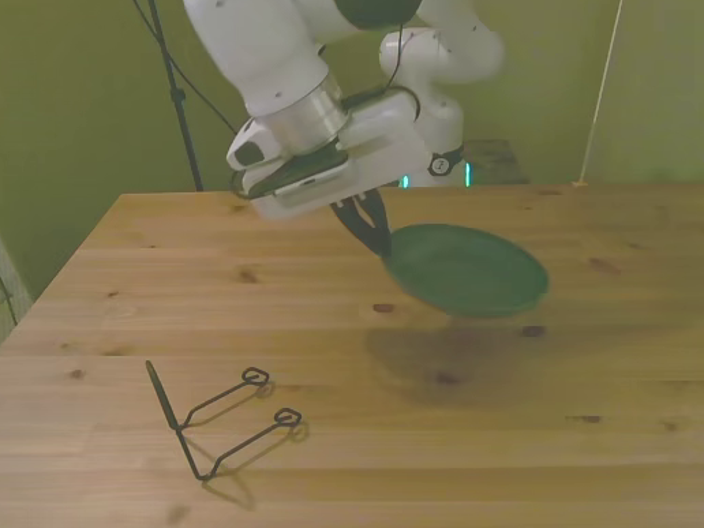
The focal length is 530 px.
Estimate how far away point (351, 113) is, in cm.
50.8
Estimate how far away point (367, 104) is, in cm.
50.0
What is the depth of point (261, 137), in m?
0.497
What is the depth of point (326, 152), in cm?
51.1
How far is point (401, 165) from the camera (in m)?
0.523
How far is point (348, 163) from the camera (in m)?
0.528
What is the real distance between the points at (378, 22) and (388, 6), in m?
0.018
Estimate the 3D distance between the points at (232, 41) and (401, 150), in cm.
18.2
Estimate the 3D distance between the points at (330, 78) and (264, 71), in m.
0.069
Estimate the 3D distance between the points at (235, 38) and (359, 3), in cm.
10.8
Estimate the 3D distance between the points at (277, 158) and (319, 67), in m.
0.100
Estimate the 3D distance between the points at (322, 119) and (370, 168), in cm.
7.5
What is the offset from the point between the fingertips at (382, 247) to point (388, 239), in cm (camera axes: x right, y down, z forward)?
0.6, -1.0, -1.0
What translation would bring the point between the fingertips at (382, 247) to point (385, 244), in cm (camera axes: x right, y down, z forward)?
0.2, -0.4, -1.8
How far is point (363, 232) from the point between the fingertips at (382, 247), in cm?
3.9
